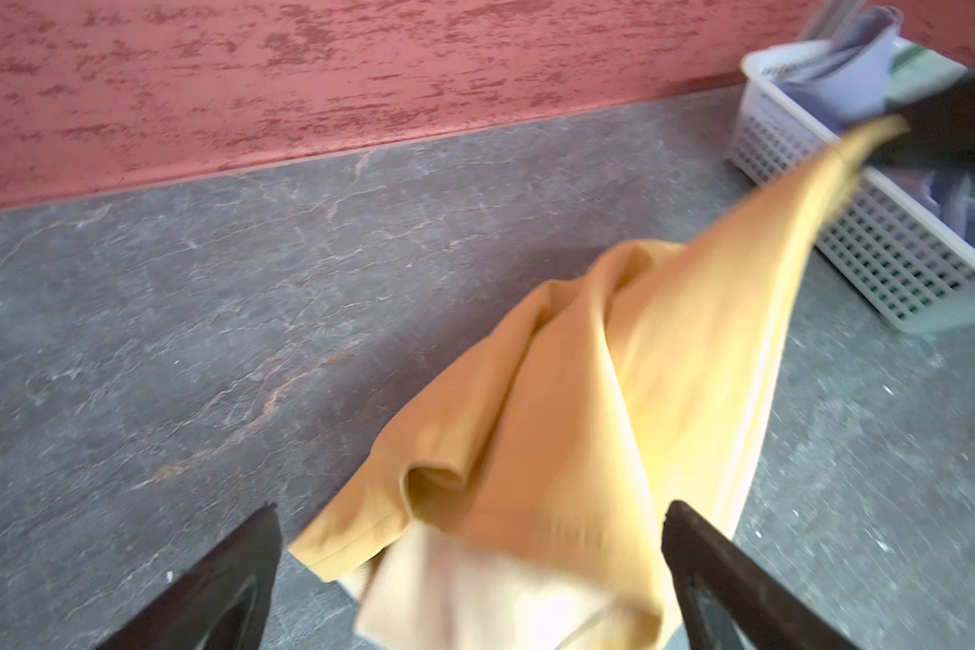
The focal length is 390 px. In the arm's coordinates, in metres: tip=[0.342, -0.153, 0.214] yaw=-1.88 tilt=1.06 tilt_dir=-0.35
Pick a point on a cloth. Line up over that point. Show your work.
Cloth: at (599, 413)
Spot straight below the gripper: (447, 563)
Offset right in the picture ~ 0.063 m
Offset up in the picture ~ 0.047 m
Picture right, in the arm's axes = (cos(yaw), sin(yaw)) = (cos(-1.88), sin(-1.88)) = (-0.304, -0.953)
Picture up, in the arm's axes = (-sin(yaw), cos(yaw)) = (0.953, -0.304)
Move = offset right * picture right + offset up * picture up = 0.063 * (-0.304, -0.953) + 0.047 * (0.953, -0.304) = (0.026, -0.074) m
New position = tip + move = (0.342, -0.153) + (0.026, -0.074) = (0.368, -0.227) m
Distance to move = sqrt(0.026**2 + (-0.074)**2) = 0.078 m
Lined up to begin with (within 0.02 m)? 0.078 >= 0.02, so no
